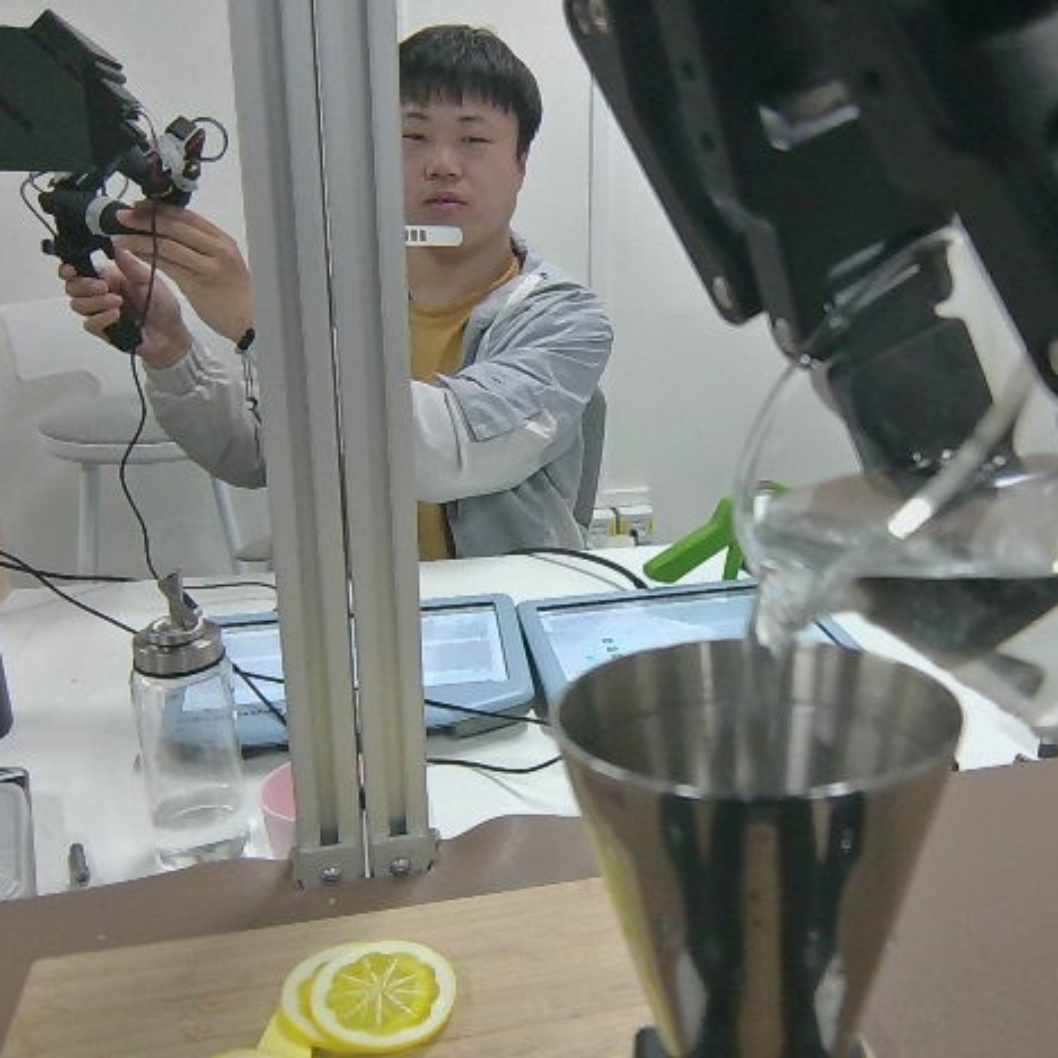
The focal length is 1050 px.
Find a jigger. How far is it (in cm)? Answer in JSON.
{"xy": [783, 842], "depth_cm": 10.5}
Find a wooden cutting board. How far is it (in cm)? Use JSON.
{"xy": [538, 955], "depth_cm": 46.0}
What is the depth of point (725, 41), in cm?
13.4
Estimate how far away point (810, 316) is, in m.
0.154
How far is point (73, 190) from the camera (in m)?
0.926
